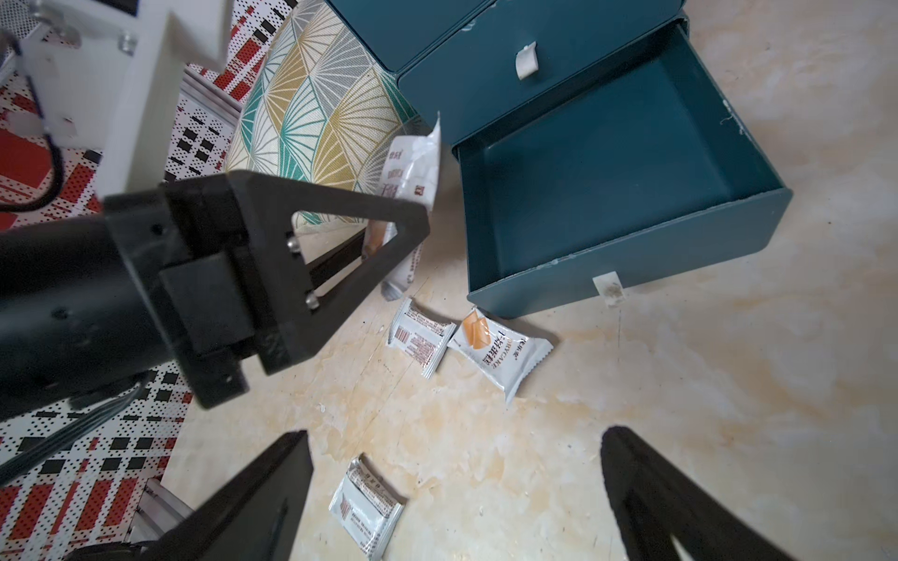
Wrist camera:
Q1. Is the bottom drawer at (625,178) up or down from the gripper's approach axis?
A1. Up

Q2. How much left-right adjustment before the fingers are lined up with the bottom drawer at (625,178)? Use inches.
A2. 5.6 in to the right

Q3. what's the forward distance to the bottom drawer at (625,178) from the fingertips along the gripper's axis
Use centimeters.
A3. About 20.9 cm

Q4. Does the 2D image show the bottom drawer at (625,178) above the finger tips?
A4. Yes

